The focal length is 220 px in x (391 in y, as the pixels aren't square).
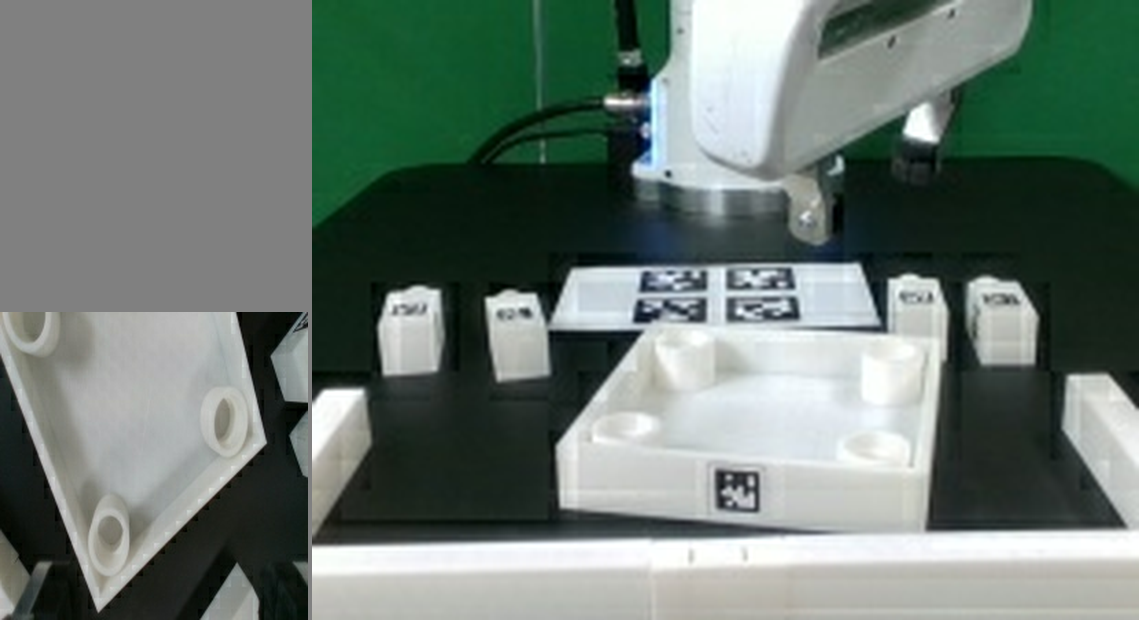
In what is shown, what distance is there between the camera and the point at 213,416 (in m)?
0.18

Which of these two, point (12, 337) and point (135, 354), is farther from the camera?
point (135, 354)

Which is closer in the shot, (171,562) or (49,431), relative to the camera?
(49,431)

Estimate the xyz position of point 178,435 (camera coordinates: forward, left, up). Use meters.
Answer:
(0.203, -0.021, 0.015)

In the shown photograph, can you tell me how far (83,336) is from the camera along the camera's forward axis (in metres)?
0.18

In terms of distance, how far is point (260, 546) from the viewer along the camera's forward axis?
0.751 ft

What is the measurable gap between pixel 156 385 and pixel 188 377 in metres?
0.03

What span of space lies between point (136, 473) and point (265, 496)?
13.4 centimetres

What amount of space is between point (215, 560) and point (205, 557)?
0.01m

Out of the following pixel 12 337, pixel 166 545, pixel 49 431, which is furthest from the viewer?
pixel 166 545

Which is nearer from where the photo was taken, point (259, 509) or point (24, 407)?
point (24, 407)

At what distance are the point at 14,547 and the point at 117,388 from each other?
0.405 ft

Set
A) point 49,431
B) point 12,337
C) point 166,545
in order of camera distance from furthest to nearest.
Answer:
1. point 166,545
2. point 49,431
3. point 12,337

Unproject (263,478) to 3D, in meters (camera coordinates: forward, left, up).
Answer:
(0.222, -0.109, -0.009)

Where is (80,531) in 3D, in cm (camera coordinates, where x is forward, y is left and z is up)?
(18.2, 6.3, -3.2)

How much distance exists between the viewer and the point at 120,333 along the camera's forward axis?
7.39 inches

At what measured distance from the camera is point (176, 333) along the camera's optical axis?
19.3 centimetres

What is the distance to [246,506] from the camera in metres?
0.22

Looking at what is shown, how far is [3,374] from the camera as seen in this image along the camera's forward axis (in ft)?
0.59

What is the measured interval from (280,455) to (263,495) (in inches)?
1.13

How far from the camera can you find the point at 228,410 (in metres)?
0.20

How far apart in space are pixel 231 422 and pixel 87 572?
0.14 metres

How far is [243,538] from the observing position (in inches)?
8.87
